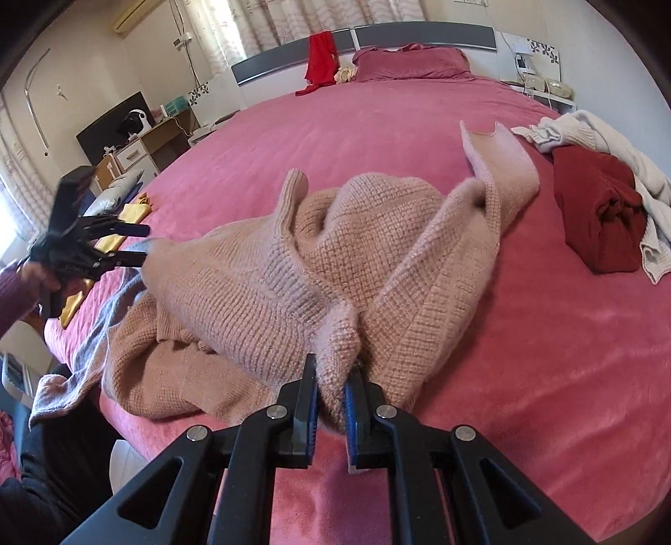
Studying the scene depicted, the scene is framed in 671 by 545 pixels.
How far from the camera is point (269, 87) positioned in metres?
1.42

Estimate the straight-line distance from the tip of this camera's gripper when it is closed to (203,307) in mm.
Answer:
80

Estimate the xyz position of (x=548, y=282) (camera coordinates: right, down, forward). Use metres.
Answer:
(0.151, -0.008, 0.130)

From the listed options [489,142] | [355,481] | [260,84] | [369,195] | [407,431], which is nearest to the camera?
[407,431]

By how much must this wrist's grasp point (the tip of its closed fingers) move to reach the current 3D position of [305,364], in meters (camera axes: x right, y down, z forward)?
(-0.011, -0.007, -0.026)

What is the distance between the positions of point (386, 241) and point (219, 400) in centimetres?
13.2

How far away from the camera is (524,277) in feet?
0.46

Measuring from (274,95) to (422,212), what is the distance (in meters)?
2.04

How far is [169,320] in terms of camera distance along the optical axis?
0.17 m

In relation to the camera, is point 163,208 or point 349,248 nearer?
point 349,248

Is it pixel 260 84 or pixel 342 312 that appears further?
pixel 260 84

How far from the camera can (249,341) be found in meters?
0.12

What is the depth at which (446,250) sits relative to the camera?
11.6 centimetres

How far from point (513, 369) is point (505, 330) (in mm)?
25

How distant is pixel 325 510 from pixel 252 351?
0.09 m

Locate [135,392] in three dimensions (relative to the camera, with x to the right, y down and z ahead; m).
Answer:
(-0.154, 0.078, 0.148)

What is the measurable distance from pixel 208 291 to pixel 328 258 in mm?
75

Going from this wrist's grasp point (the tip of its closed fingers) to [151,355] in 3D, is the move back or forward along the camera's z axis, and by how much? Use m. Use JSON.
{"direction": "forward", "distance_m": 0.035}

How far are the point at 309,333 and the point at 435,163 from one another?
10.16 inches

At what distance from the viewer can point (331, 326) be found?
0.351 feet

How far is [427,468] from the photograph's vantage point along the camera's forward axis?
49 mm

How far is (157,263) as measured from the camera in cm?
17.2

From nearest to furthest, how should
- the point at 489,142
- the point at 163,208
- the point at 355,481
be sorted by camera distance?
the point at 355,481 → the point at 489,142 → the point at 163,208

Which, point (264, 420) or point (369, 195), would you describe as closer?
point (264, 420)

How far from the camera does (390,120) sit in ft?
1.28

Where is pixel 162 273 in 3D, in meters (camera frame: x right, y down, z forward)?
(-0.126, -0.015, 0.163)

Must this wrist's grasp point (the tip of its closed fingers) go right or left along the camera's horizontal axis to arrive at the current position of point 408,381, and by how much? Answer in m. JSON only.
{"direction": "right", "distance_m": 0.032}
